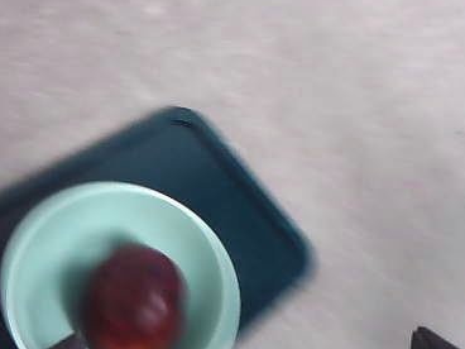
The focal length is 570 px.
**Looking through the wrist camera, on which side of the gripper would you find the plum: right or left?**
Left

**In the camera's view, which direction should the gripper travel to reach the plum, right or left?**
Left

